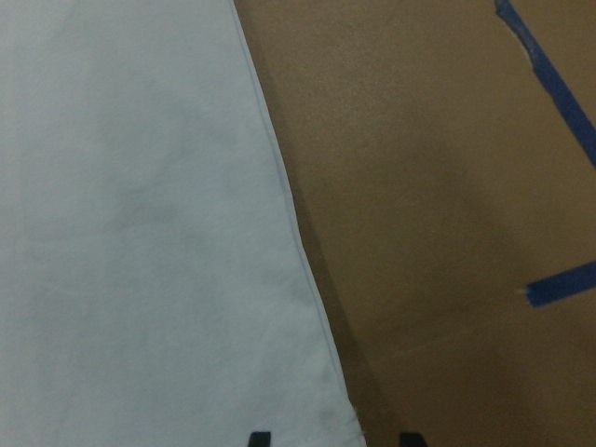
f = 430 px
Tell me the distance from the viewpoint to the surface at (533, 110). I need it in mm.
209mm

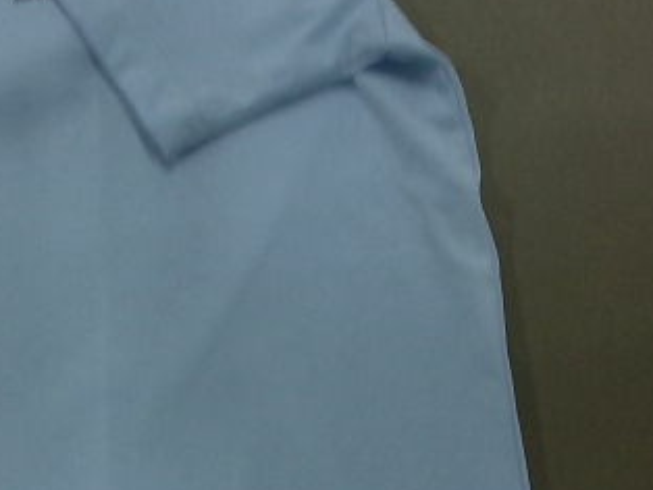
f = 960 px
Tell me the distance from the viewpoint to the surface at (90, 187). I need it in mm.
370mm

